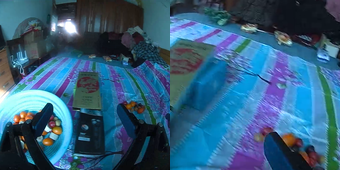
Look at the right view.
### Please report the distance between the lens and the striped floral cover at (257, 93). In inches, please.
Estimated at 24.1 in.

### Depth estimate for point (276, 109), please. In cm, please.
The depth is 57.5 cm.

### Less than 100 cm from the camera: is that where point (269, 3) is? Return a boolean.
False

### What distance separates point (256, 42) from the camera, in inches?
I'd estimate 42.3 in.

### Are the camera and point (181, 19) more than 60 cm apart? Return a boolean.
True

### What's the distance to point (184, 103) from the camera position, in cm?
Its depth is about 45.1 cm.

